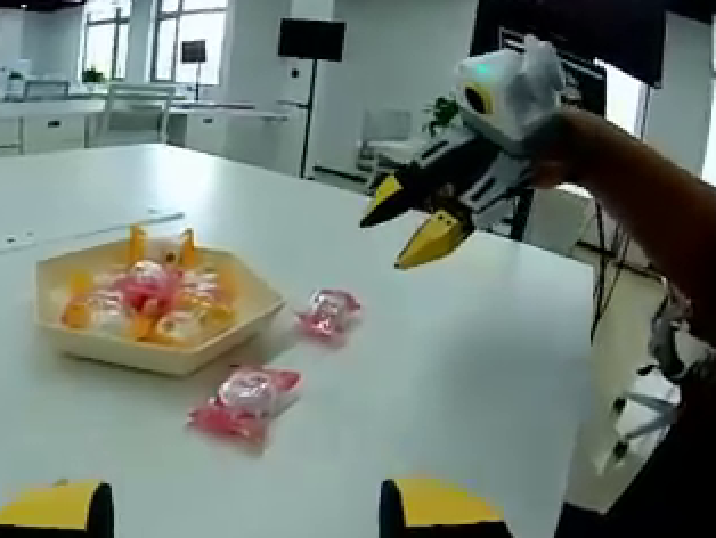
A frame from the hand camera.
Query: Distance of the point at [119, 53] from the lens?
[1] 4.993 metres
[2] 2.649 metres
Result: 1
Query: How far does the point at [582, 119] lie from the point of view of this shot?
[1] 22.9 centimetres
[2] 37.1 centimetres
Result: 2
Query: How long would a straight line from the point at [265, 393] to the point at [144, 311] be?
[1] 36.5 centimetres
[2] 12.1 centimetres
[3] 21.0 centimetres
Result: 2
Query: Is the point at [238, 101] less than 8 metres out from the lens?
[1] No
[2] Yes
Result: 2
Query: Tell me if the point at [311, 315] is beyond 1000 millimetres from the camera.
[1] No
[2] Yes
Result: 1
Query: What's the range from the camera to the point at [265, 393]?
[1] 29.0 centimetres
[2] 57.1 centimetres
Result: 1
